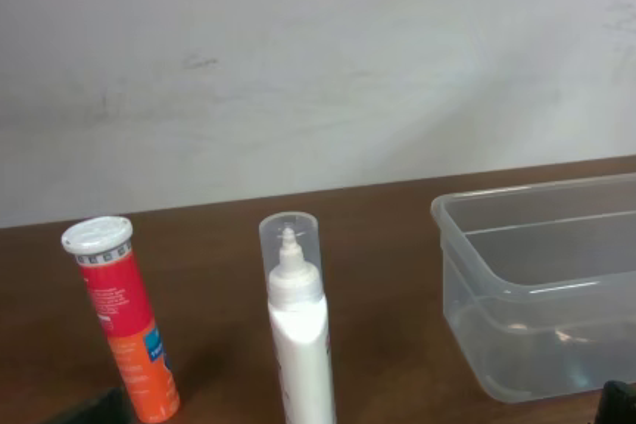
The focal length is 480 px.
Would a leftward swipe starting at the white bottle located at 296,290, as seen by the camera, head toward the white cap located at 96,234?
yes
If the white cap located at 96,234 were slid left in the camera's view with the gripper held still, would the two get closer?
no
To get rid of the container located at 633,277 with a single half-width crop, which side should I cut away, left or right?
right
